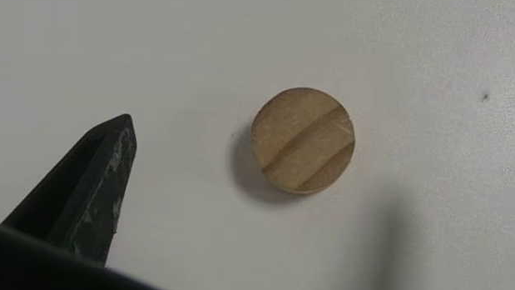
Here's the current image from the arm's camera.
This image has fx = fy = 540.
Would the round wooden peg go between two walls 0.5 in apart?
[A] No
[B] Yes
[A] No
